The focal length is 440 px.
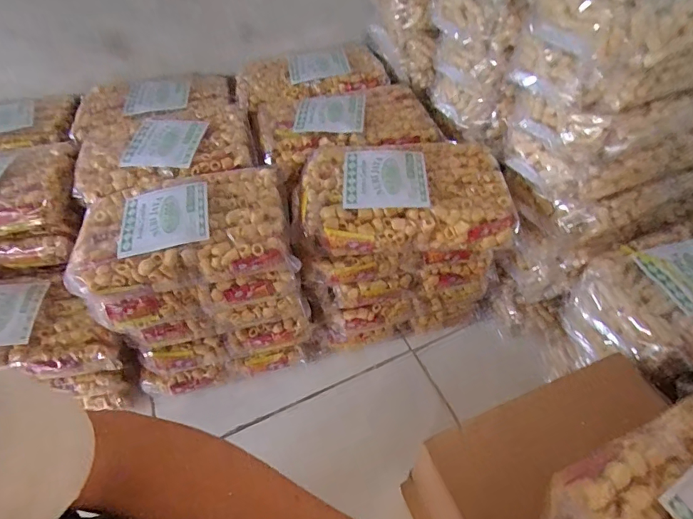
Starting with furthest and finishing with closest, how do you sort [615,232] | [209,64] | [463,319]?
[209,64] > [463,319] > [615,232]

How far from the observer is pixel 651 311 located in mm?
493

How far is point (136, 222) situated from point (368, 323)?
0.338 metres

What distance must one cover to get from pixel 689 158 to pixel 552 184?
0.166m

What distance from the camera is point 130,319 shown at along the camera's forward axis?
0.535 metres

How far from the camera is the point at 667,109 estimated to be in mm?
459

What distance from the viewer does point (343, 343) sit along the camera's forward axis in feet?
2.258

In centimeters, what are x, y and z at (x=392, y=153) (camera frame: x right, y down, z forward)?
(5.9, -13.6, 56.4)

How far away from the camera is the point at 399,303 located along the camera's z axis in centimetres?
63.9

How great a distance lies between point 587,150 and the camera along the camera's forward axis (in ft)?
1.556

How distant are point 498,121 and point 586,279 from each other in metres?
0.240

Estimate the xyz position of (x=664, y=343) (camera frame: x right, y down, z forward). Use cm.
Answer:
(33.7, 9.0, 46.6)

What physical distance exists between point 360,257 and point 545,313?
0.329 metres

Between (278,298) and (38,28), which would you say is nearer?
(278,298)

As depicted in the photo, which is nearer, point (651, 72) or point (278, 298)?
point (651, 72)

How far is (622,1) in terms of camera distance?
38.9 centimetres

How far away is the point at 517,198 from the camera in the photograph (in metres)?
0.589

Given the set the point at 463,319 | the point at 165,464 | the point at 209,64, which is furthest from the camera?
the point at 209,64

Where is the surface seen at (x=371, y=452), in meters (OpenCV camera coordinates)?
(0.038, 0.287, 0.653)

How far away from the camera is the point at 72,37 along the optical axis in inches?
29.80

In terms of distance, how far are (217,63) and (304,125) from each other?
513 millimetres

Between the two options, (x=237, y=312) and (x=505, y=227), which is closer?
(x=505, y=227)

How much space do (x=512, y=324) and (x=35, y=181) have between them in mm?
719
